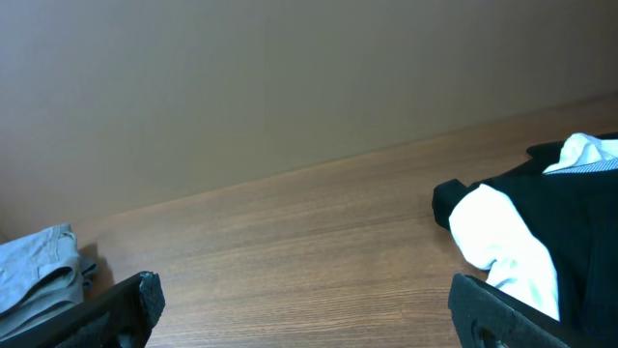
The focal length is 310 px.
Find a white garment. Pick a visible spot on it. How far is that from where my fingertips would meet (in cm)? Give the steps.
Where the fingertips would meet: pixel (305, 287), depth ≈ 9.5 cm
White garment: pixel (500, 247), depth ≈ 28.3 cm
Ahead = object depth − fingertip depth = 28.3 − 9.5 = 18.8 cm
Right of the fingertips ≈ 17.7 cm
Down from the fingertips ≈ 3.4 cm
Total distance = √(ahead² + right² + down²) = √(18.8² + 17.7² + 3.4²) = 26.0 cm
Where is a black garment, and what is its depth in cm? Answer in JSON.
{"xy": [565, 203], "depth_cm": 32.0}
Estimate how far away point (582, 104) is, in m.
0.518
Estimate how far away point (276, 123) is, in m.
0.607
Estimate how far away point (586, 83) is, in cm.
51.2
